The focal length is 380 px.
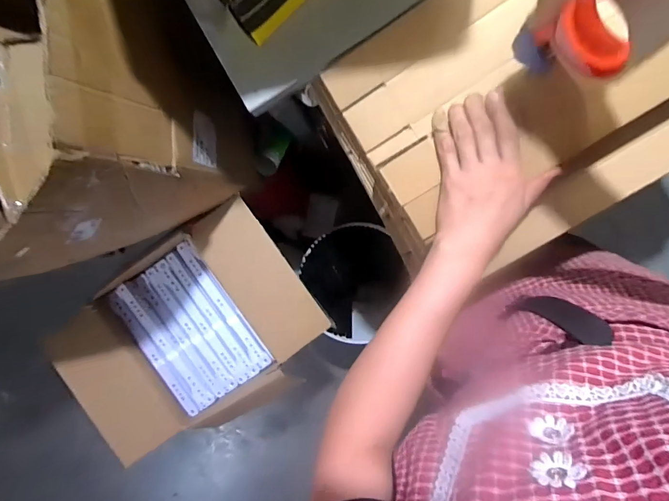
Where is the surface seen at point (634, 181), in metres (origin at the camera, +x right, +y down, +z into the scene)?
(0.354, -0.081, 0.451)

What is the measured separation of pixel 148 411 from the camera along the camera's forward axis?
759mm

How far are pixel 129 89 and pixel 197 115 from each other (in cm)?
13.0

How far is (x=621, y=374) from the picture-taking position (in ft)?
0.908

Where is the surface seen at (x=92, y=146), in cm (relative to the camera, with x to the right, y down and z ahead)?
(-24.4, -10.5, 38.7)

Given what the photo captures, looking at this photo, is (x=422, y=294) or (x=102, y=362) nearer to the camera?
(x=422, y=294)

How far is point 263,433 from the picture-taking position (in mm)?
1470

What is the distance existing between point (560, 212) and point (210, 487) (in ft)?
5.411

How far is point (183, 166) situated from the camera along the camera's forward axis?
52.5 cm

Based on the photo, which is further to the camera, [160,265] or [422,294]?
[160,265]

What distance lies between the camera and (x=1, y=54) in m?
0.512

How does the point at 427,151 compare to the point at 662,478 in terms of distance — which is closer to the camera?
the point at 662,478

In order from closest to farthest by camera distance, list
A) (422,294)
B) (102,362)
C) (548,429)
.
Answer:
(548,429)
(422,294)
(102,362)

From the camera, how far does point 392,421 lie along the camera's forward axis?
1.182 ft

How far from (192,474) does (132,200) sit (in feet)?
4.727

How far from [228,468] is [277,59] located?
1542mm

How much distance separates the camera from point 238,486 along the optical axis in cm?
153.7

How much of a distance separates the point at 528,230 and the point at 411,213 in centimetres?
15.6

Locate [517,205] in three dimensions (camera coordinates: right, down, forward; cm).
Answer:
(19.0, -4.6, 39.7)

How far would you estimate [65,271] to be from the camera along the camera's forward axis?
48.72 inches

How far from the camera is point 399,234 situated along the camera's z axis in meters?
0.530

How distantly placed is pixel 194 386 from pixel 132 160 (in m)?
0.525

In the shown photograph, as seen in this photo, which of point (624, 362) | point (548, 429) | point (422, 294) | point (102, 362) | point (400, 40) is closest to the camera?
point (548, 429)
